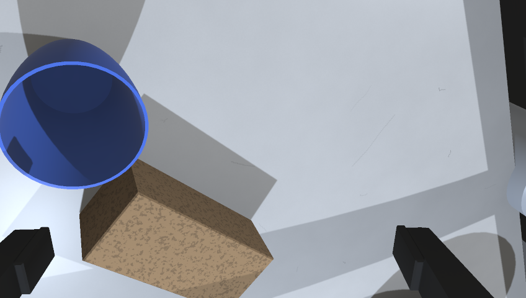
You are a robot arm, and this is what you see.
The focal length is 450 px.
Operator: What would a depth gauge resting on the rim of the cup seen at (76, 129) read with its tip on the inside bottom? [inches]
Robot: About 2 inches
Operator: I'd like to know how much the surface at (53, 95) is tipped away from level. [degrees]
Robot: About 0°
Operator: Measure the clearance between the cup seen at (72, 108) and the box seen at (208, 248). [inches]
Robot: About 1 inch
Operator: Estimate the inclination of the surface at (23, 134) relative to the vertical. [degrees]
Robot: About 6°
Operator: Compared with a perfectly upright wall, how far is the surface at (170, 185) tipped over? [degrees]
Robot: About 0°
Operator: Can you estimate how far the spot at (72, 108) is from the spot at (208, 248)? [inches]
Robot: About 4 inches
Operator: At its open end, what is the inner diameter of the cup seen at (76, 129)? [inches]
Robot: About 2 inches
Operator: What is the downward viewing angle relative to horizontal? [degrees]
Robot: About 54°
